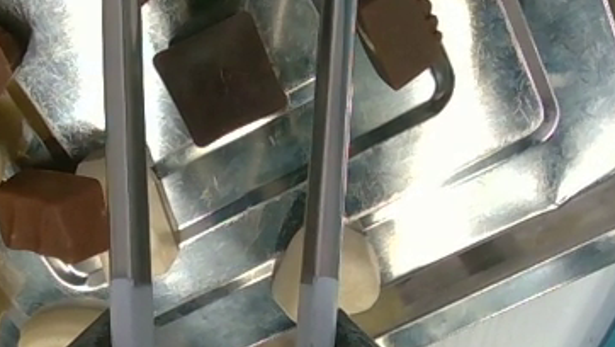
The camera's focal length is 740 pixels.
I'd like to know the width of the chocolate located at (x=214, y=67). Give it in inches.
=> 1.0
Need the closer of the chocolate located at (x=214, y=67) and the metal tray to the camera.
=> chocolate
